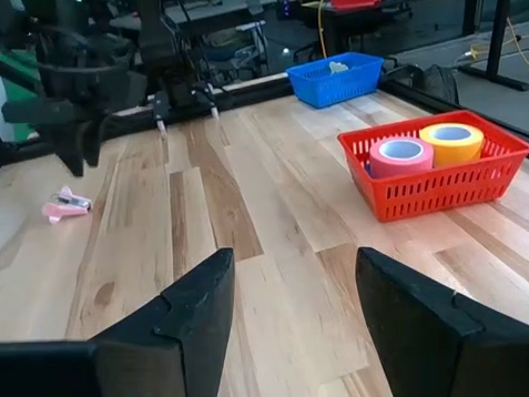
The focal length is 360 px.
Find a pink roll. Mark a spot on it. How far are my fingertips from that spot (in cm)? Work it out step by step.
Where the fingertips would meet: at (299, 262), depth ~ 10.9 cm
Pink roll: at (400, 154), depth ~ 36.0 cm
Ahead = object depth - fingertip depth = 36.0 - 10.9 = 25.1 cm
Right of the fingertips ~ 12.6 cm
Down from the fingertips ~ -6.5 cm
Distance = sqrt(ahead**2 + right**2 + down**2) = sqrt(25.1**2 + 12.6**2 + (-6.5)**2) = 28.8 cm
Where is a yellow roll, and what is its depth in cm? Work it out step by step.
Location: (455, 139)
Edges: (433, 147), (483, 136)
Apparent size = sqrt((483 - 433)**2 + (147 - 136)**2) = 51 px
Actual size ~ 4.9 cm
Depth = focal length * actual size / apparent size = 360 * 4.9 / 51 = 34.6 cm
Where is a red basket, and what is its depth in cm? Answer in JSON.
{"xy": [406, 195], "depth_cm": 33.5}
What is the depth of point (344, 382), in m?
0.229
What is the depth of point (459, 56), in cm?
354.3
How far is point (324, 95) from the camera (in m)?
0.649
